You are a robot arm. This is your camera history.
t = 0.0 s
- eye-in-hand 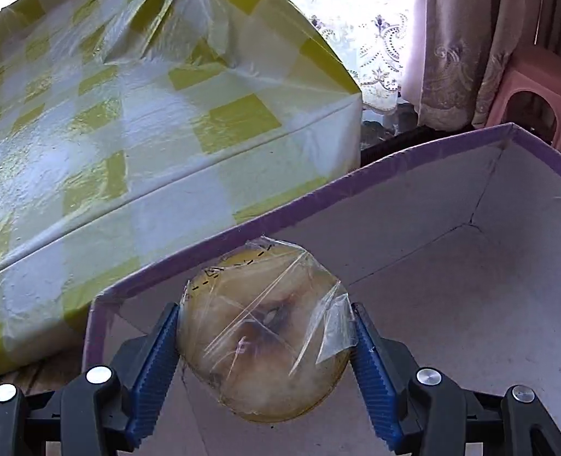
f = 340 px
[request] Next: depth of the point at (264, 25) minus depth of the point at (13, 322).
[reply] About 3.2 inches
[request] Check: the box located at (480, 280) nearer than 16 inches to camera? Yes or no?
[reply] Yes
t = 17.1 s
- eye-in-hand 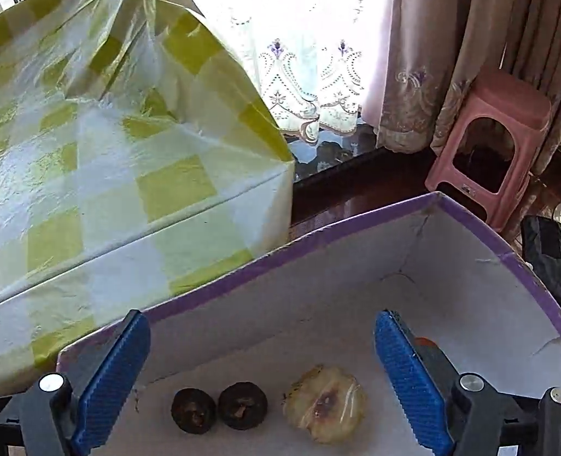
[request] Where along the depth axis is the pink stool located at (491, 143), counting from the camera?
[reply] About 45.2 inches
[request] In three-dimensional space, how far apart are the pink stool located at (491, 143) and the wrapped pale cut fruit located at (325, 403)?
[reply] About 52.2 inches
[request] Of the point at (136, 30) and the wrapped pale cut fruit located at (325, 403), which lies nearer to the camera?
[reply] The wrapped pale cut fruit located at (325, 403)
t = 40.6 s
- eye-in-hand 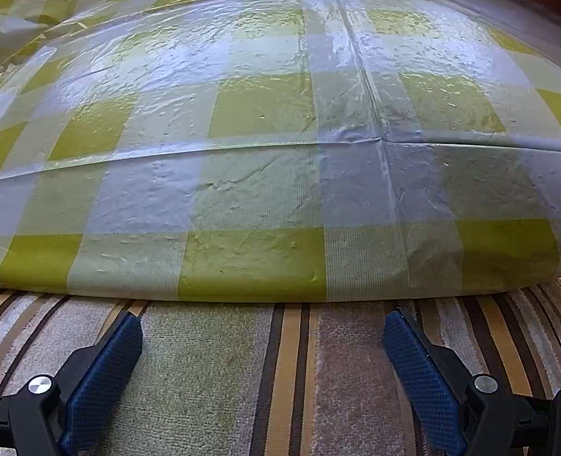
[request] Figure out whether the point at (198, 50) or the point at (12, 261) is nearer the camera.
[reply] The point at (12, 261)
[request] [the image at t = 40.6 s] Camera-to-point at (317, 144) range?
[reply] About 6.2 inches
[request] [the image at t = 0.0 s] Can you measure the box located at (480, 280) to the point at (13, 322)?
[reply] About 13.8 inches
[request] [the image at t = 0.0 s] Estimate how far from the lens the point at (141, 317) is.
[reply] About 6.9 inches
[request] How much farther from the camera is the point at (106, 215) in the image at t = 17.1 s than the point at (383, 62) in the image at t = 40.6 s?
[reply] 2.0 inches
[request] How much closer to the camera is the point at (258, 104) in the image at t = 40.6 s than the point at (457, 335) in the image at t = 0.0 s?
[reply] 1.9 inches
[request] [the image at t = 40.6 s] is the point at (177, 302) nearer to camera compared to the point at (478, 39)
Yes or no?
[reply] Yes
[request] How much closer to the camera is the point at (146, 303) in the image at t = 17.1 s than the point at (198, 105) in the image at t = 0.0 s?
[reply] 2.3 inches
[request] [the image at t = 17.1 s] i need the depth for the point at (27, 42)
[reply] About 16.2 inches
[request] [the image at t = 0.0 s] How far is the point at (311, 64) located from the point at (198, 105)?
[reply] About 3.8 inches
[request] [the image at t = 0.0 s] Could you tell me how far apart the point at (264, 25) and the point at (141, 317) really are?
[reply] About 9.2 inches
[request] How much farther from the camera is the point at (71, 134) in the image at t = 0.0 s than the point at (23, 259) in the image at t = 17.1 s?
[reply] 2.1 inches
